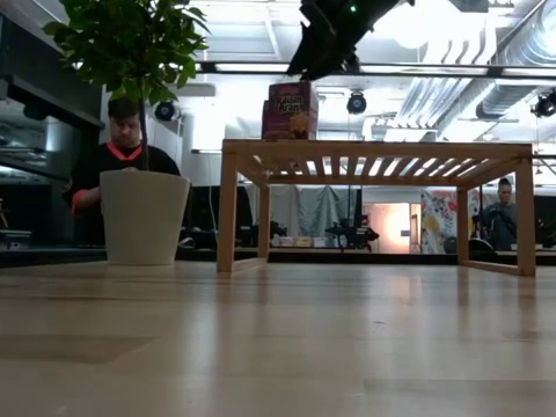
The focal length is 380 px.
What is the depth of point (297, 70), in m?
0.584
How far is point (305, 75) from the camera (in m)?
0.642
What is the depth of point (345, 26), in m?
0.563
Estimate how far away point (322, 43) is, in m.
0.542
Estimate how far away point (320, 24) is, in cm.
50.7
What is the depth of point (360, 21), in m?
0.562
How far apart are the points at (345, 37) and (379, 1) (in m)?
0.068
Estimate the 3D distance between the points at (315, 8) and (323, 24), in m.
0.025
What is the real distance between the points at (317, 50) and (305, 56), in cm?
2.4
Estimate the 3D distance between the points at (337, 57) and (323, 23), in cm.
13.1
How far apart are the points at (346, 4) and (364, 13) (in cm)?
3.0
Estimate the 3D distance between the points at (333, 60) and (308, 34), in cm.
8.4
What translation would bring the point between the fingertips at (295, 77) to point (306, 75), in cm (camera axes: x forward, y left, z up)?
2.1, -1.6, 0.9
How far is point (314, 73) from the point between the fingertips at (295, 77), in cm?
3.7
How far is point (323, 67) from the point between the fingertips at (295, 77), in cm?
5.2
